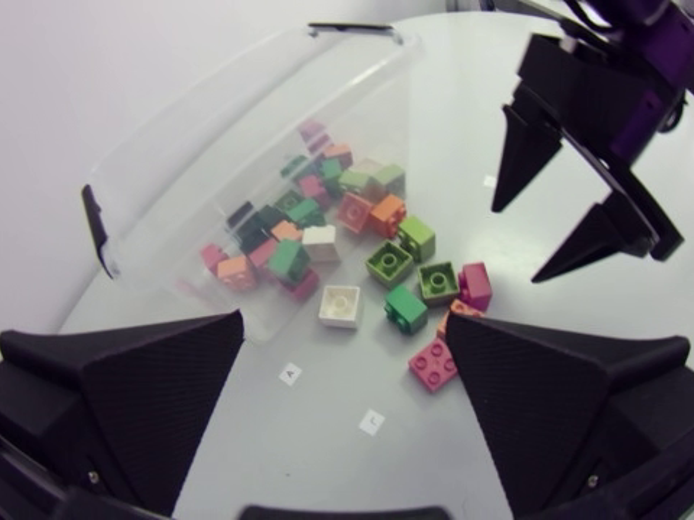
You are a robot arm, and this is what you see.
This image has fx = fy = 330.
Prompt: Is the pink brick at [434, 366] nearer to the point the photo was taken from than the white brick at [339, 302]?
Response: Yes.

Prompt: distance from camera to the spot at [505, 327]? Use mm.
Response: Approximately 75 mm.

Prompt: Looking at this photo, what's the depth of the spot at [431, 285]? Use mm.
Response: Approximately 274 mm.

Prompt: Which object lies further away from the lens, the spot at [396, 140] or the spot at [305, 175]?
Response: The spot at [396, 140].

